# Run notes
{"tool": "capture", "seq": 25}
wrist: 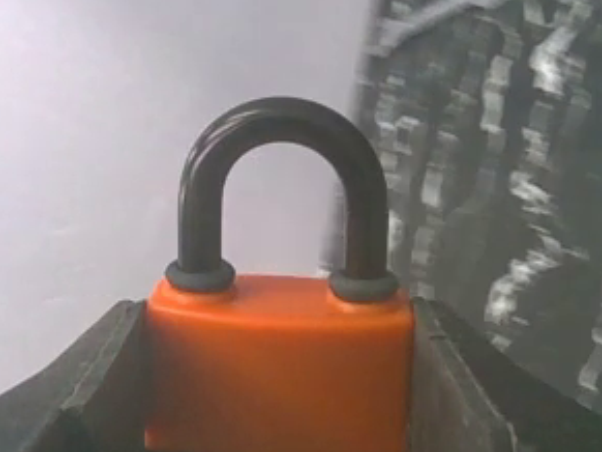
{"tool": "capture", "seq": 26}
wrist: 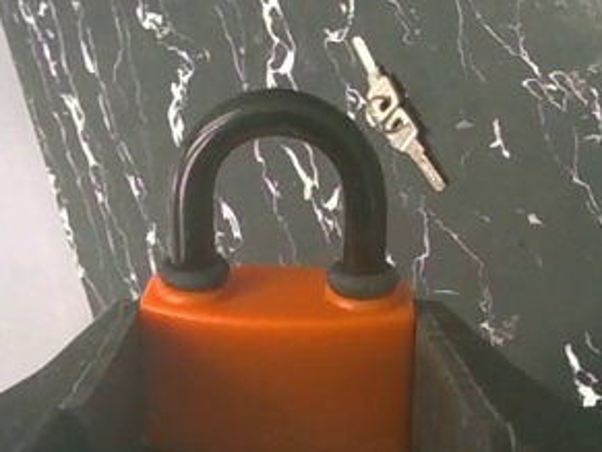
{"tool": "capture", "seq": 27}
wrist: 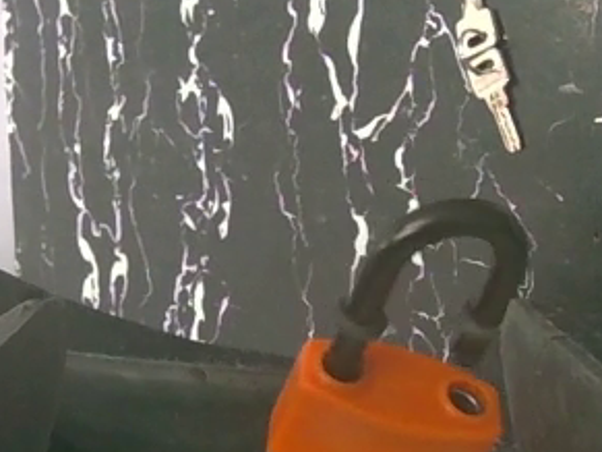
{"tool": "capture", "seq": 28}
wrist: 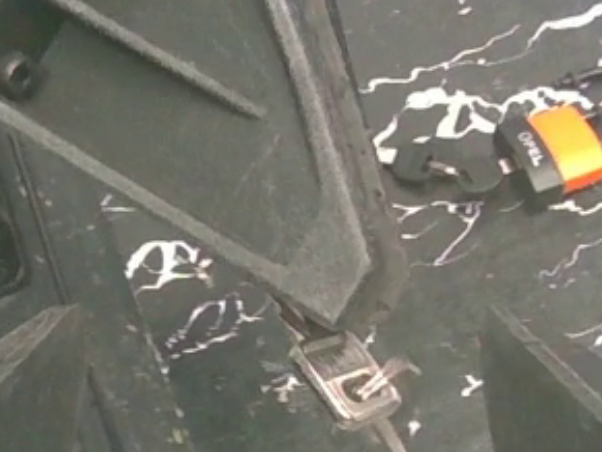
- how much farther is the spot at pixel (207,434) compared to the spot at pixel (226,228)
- Around 278 mm
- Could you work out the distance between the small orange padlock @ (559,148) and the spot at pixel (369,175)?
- Around 312 mm
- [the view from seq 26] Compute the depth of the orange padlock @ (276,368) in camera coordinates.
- Around 131 mm
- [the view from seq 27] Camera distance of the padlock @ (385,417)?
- Around 170 mm
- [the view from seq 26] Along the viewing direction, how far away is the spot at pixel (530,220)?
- Around 361 mm
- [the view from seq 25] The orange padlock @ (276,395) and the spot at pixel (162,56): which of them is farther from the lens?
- The spot at pixel (162,56)
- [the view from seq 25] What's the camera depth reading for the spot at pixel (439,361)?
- Around 116 mm
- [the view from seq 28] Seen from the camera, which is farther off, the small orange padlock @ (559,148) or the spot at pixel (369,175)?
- The small orange padlock @ (559,148)
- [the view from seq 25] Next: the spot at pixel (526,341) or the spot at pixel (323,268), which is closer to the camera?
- The spot at pixel (526,341)
